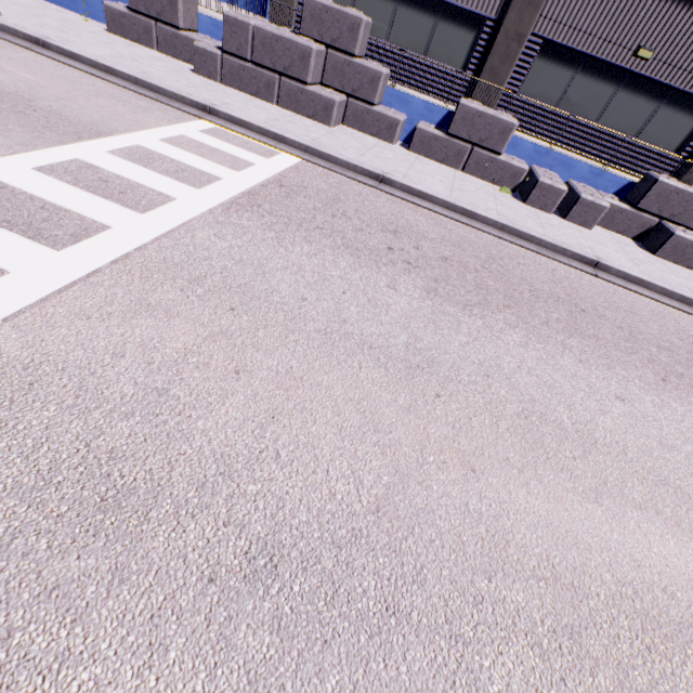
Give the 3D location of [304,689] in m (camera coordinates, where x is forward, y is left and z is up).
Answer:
(2.07, 0.25, -2.05)

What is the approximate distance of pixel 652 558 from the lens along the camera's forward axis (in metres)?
3.38

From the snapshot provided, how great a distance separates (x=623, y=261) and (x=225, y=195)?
10327 millimetres

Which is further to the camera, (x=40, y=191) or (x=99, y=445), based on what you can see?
(x=40, y=191)

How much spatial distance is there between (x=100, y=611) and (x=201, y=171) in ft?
23.2

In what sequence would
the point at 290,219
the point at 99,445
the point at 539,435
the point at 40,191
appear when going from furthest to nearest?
the point at 290,219, the point at 40,191, the point at 539,435, the point at 99,445

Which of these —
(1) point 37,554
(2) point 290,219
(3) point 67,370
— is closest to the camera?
(1) point 37,554

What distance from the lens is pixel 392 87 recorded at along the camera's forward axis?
11.8 meters

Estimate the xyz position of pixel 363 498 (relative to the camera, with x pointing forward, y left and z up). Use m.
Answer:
(3.00, -0.15, -1.32)

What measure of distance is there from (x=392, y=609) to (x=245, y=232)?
528 cm

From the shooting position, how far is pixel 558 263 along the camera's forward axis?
8.74m

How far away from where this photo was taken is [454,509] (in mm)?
3166

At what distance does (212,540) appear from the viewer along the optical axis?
2.48m

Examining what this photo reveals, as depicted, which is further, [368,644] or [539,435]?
[539,435]

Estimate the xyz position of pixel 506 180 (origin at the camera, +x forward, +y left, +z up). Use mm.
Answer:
(11695, -5391, 5610)

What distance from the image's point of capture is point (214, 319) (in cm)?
404

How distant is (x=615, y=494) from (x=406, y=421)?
246cm

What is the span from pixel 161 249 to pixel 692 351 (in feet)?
33.0

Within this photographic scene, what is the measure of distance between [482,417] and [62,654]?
396 cm

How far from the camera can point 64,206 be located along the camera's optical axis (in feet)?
15.8

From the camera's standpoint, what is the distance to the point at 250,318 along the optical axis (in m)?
4.22

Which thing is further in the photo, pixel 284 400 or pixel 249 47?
pixel 249 47

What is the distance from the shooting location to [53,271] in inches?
153
